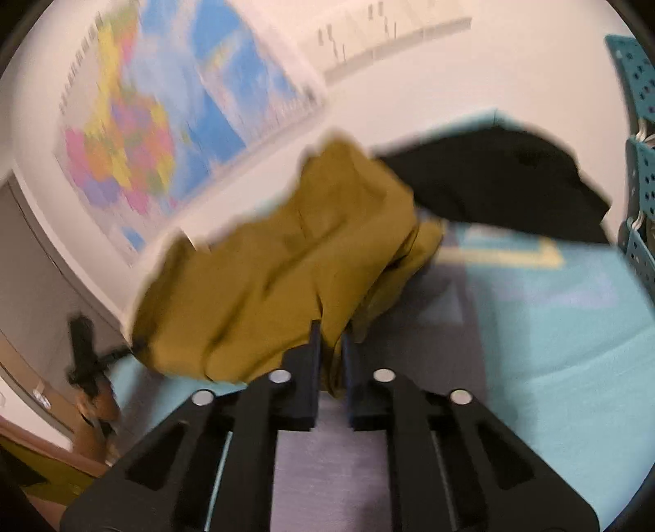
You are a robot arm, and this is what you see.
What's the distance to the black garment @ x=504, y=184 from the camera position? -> 16.6cm
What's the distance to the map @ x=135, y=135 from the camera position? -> 42.0cm
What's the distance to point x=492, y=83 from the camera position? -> 23.6cm
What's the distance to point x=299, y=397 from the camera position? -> 7.2cm
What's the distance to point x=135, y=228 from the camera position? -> 65.1cm
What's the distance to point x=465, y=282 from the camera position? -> 17.1cm
